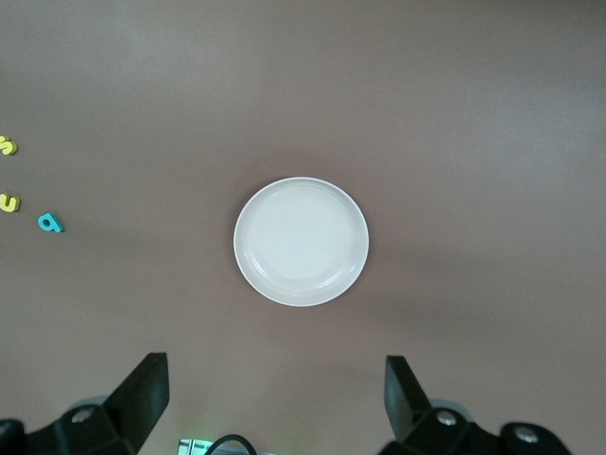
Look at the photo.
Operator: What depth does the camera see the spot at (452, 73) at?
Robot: 50.9 cm.
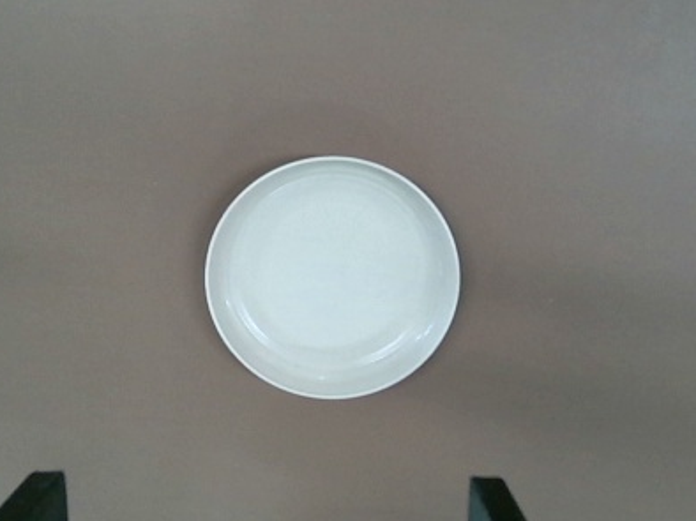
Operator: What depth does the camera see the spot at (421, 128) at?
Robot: 52.5 cm.
